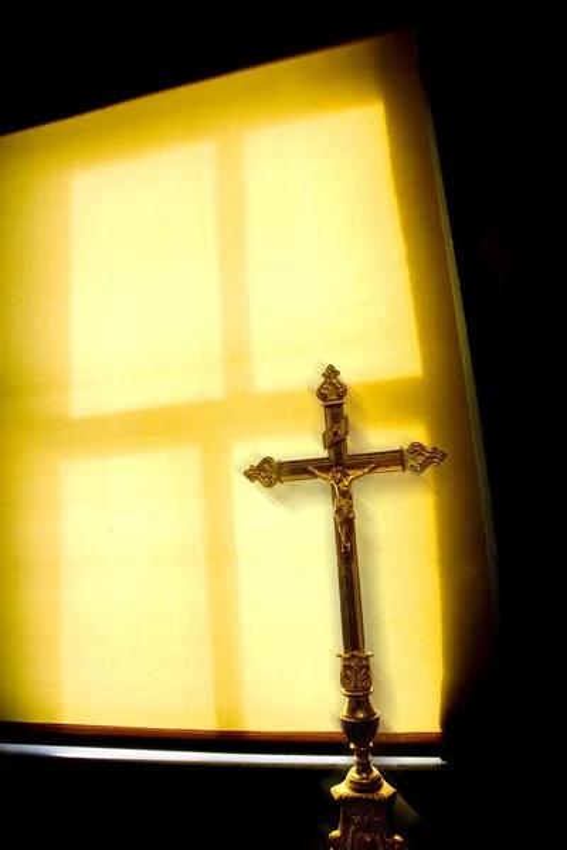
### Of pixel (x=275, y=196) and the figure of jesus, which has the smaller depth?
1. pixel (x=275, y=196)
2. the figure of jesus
2. the figure of jesus

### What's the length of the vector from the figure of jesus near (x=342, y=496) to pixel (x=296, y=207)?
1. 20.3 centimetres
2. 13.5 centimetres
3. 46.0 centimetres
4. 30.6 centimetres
3. 46.0 centimetres

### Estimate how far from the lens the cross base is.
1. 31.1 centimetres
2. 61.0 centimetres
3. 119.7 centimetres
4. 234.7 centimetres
2. 61.0 centimetres

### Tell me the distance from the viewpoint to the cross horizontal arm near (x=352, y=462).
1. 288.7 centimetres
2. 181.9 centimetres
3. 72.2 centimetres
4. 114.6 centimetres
3. 72.2 centimetres

